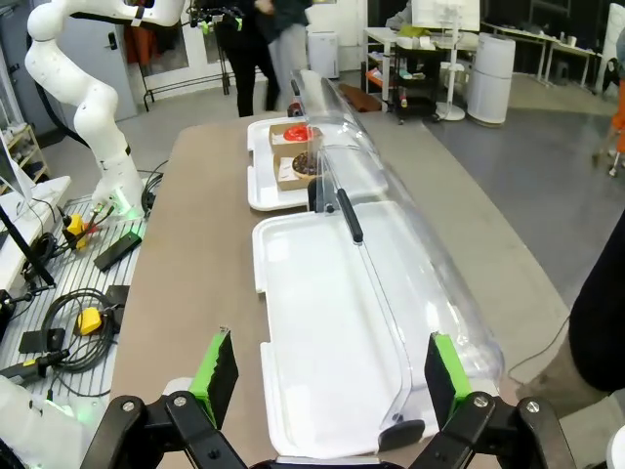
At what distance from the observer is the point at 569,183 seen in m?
2.296

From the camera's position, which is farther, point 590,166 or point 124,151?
point 590,166

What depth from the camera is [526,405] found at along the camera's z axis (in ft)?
0.280

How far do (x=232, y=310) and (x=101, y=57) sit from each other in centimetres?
400.9

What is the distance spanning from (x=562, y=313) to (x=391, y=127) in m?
2.109

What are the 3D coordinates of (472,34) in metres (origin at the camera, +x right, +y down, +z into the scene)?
(1.592, -2.088, 2.874)

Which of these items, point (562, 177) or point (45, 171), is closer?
point (562, 177)

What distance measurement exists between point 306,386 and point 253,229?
1.182ft

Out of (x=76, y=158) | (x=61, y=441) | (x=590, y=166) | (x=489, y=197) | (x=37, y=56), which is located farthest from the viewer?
(x=76, y=158)

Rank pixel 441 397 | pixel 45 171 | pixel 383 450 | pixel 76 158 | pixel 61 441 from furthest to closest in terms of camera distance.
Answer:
1. pixel 76 158
2. pixel 45 171
3. pixel 61 441
4. pixel 383 450
5. pixel 441 397

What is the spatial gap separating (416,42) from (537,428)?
320.4 centimetres

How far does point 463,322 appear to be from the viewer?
0.335 m

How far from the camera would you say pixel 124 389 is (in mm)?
461

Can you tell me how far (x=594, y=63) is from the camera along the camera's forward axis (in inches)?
164.62

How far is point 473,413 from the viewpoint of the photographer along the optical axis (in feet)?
0.285

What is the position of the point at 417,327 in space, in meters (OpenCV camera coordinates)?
(0.098, 0.080, 0.318)

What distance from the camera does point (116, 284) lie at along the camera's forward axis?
0.796 meters

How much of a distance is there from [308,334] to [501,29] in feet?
17.453

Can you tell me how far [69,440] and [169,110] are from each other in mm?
3834

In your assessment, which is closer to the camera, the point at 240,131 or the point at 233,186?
the point at 233,186

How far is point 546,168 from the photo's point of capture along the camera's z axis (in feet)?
8.038

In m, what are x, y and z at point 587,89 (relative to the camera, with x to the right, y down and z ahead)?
(4.709, -2.637, 4.347)

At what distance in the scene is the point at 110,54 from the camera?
10.129 feet
